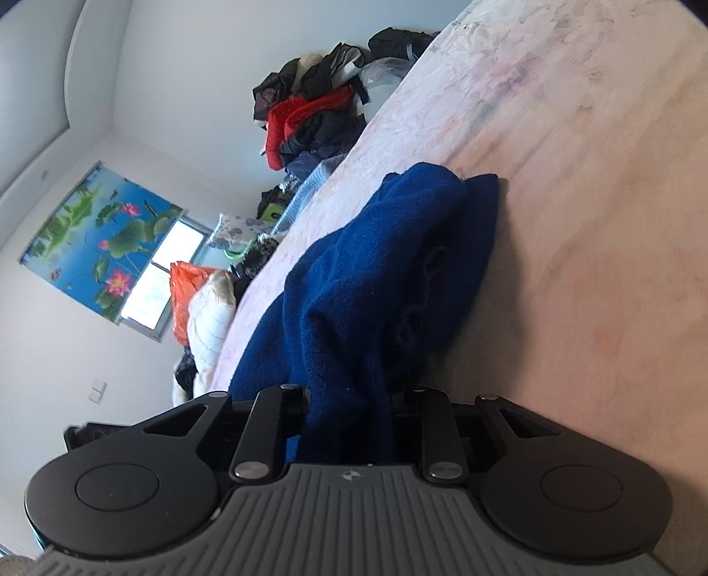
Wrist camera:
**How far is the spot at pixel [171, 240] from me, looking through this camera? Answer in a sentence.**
The spot at pixel [171, 240] lies at roughly 2.572 metres from the camera.

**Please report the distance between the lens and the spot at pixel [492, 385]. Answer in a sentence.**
Seen from the camera, the spot at pixel [492, 385] lies at a depth of 0.117 metres.

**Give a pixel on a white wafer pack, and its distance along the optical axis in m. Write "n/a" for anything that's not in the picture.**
n/a

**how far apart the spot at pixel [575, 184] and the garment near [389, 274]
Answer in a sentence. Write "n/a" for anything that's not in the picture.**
The distance from the spot at pixel [575, 184] to the garment near [389, 274] is 0.094 metres.

